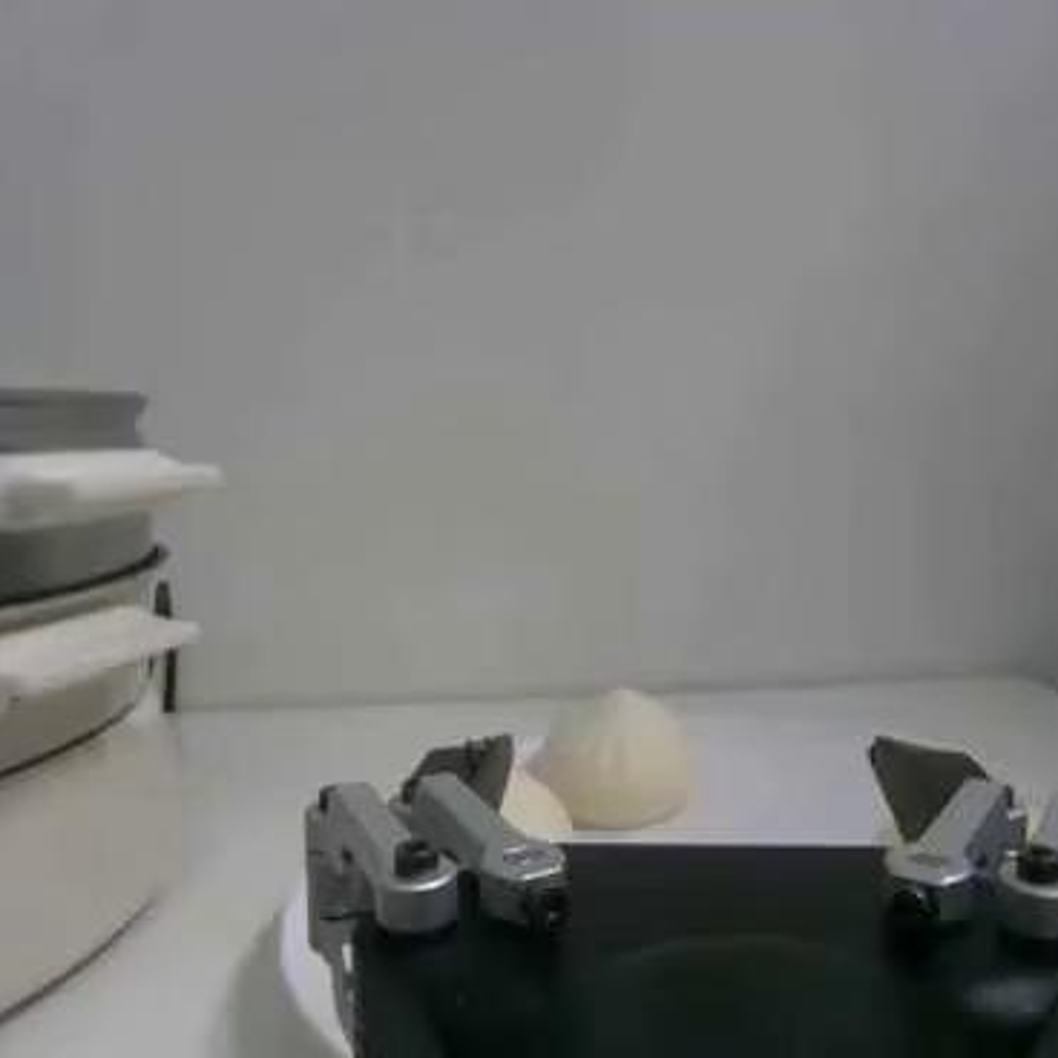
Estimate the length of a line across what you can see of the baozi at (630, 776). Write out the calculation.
True size ≈ 6.6 cm
Endpoints: (576, 712), (665, 817)
Size in pixels = sqrt((665 - 576)^2 + (817 - 712)^2) = 138 px
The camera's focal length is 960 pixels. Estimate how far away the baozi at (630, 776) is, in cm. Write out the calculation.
Depth = focal length * true size / size in pixels = 960 * 6.6 / 138 = 45.9 cm
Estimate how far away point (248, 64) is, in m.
0.58
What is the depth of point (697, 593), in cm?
66.6
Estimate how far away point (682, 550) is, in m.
0.66
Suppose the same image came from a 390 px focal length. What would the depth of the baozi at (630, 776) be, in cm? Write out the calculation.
Depth = focal length * true size / size in pixels = 390 * 6.6 / 138 = 18.7 cm
